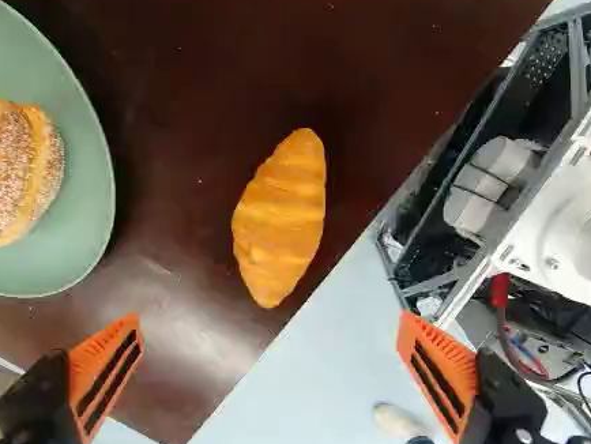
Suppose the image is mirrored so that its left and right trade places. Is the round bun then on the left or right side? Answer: right
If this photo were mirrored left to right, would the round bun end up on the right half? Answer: yes
